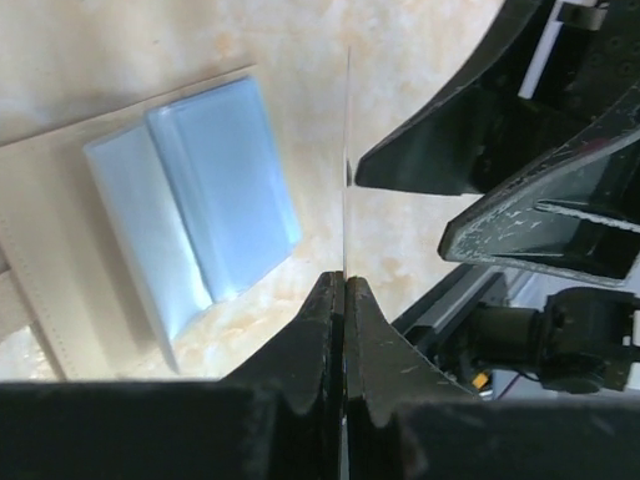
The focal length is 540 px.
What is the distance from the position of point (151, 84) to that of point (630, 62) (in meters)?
0.198

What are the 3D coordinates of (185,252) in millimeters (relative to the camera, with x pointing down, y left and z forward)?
(6, 61, 249)

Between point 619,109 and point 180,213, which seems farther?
point 180,213

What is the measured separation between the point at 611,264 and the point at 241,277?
0.168 m

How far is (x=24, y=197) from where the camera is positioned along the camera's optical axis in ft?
0.657

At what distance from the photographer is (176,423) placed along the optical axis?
33 mm

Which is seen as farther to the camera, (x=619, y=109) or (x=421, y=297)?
(x=421, y=297)

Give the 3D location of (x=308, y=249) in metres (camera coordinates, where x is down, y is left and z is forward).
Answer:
(0.006, 0.007, 0.336)

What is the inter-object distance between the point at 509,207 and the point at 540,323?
1.174 feet

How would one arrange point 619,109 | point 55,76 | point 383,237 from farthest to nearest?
1. point 383,237
2. point 55,76
3. point 619,109

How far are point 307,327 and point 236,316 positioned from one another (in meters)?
0.190

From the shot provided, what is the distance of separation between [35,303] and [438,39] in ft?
1.350

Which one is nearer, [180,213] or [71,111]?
[71,111]

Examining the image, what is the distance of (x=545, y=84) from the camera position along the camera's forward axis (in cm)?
22.6

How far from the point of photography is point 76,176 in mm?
216

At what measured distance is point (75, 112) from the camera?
0.215 meters

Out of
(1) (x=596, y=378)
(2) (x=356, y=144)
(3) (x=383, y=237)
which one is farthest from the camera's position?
(1) (x=596, y=378)

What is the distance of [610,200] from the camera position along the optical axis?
0.190 meters

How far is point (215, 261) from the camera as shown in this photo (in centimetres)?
26.3

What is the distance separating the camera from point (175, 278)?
0.243m

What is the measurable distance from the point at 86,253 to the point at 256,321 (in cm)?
10.7

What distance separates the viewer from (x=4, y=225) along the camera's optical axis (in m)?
0.195

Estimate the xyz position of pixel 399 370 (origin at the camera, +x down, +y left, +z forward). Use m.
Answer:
(0.020, -0.012, 0.082)
